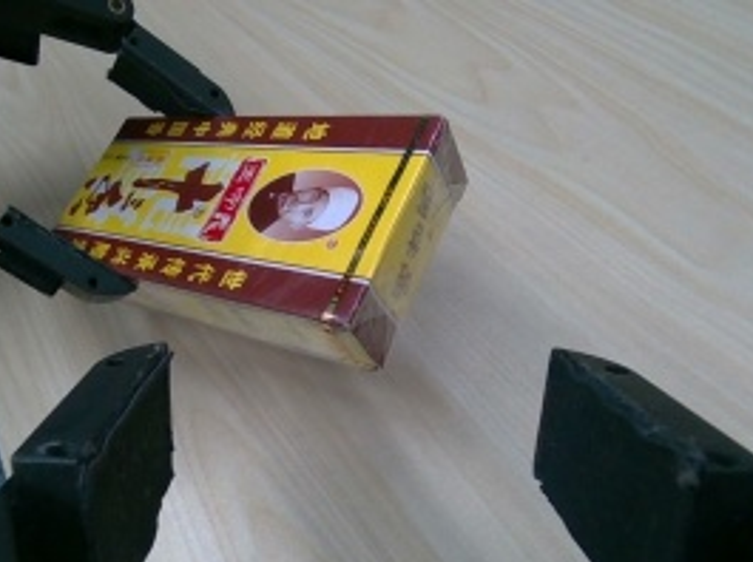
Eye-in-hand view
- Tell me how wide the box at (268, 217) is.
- The true width of the box at (268, 217) is 2.4 in.
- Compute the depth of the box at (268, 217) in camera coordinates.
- The box at (268, 217) appears at a camera distance of 6.2 in.
